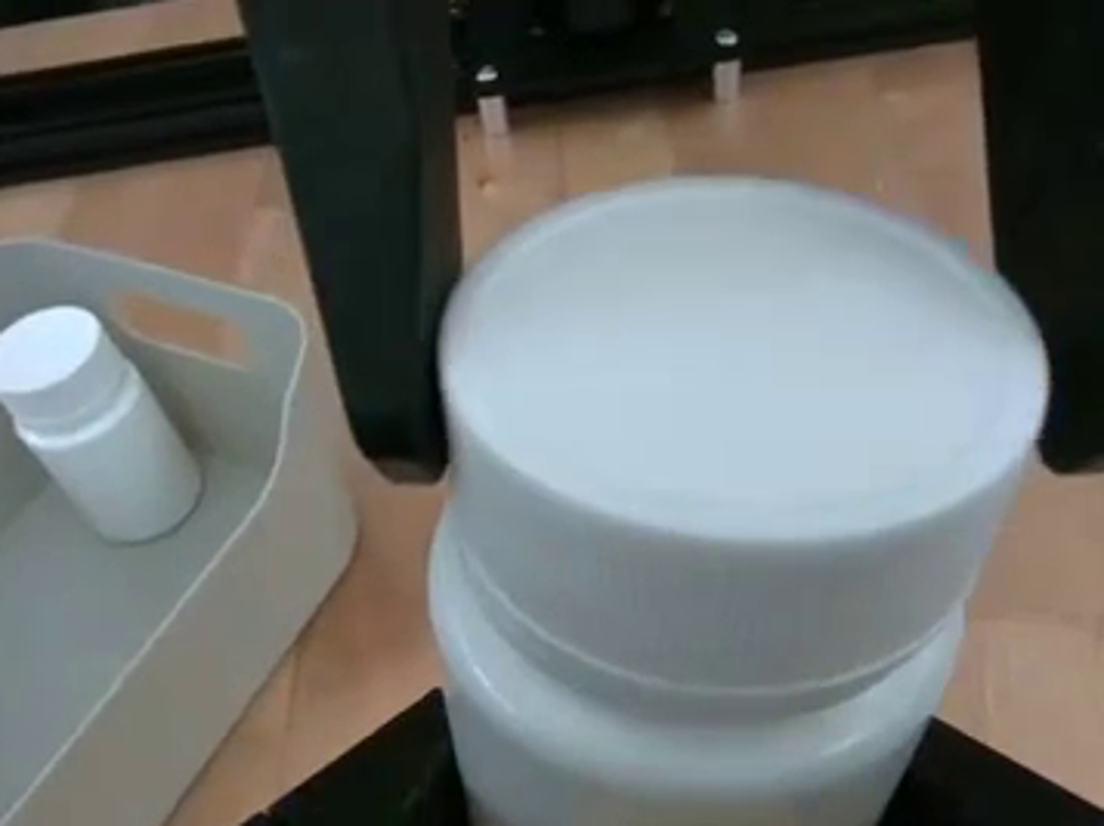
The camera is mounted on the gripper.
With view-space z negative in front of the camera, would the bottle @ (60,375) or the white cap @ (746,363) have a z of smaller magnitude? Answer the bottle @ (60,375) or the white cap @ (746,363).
the white cap
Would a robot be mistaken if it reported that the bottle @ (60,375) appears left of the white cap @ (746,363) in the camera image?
no
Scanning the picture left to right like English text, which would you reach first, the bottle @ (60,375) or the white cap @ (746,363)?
the bottle
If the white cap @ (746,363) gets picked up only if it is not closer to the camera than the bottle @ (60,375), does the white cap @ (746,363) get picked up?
no
